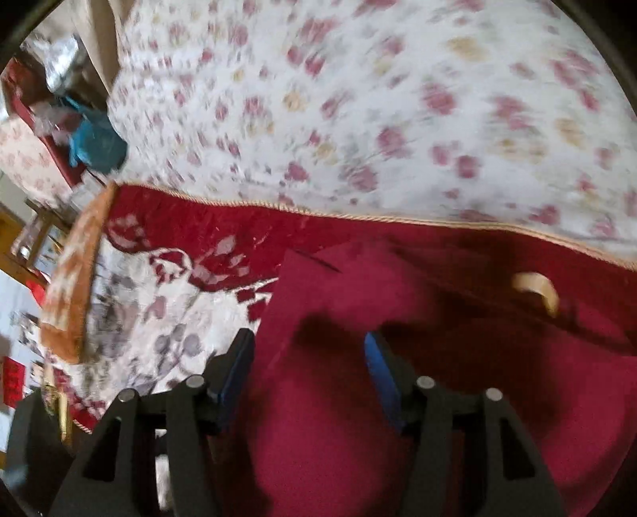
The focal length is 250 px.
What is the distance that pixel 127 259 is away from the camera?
13.61 inches

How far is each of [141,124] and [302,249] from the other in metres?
0.476

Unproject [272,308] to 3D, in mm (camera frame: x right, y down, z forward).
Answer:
(-26, 27, 178)

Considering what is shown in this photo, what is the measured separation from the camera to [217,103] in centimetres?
25.2

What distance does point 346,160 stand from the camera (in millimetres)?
213

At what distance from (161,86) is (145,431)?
0.512m

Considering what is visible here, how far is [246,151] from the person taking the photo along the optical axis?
0.876ft

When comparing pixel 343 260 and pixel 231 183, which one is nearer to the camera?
pixel 343 260

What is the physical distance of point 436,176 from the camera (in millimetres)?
176

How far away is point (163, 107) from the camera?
30.7 cm

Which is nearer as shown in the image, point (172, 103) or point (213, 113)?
point (213, 113)

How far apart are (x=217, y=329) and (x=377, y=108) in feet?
0.824

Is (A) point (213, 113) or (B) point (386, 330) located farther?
(A) point (213, 113)

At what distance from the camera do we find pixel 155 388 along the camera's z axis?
21.6cm

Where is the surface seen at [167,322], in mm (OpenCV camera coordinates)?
(-164, 60, 249)

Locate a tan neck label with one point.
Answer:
[535,288]

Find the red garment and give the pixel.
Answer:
(332, 424)

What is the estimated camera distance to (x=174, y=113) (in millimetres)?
299

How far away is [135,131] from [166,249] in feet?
1.121
